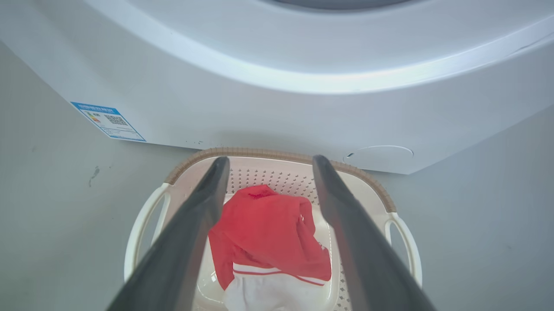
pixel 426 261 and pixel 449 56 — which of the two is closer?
pixel 449 56

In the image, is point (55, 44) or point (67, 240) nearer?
point (55, 44)

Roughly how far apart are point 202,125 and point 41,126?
0.392 metres

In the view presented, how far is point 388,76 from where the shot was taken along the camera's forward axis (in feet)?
0.740

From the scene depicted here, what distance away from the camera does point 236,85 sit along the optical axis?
24.4 centimetres

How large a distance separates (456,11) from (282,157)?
0.232 m

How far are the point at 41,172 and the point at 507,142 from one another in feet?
3.645

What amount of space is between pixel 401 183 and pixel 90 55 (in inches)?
22.24

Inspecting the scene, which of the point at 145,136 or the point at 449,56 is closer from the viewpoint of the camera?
the point at 449,56

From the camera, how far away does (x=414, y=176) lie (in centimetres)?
47.9

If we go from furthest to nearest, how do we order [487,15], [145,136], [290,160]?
[145,136]
[290,160]
[487,15]

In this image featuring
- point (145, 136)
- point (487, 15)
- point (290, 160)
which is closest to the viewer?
point (487, 15)

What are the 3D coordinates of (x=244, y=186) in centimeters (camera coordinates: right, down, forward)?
(-5.3, 6.4, 37.2)

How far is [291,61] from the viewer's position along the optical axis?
0.229m

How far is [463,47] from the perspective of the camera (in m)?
0.193

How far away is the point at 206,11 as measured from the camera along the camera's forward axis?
0.191 meters

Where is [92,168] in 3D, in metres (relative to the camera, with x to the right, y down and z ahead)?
(-0.356, 0.036, 0.406)

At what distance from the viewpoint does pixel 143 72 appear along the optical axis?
23.7 centimetres

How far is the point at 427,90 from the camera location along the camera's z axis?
0.730 feet

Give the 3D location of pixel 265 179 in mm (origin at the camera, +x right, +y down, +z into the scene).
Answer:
(-17, 49, 352)

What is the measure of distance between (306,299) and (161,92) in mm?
379

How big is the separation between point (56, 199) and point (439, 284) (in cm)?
73.0

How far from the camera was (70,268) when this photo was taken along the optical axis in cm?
33.6
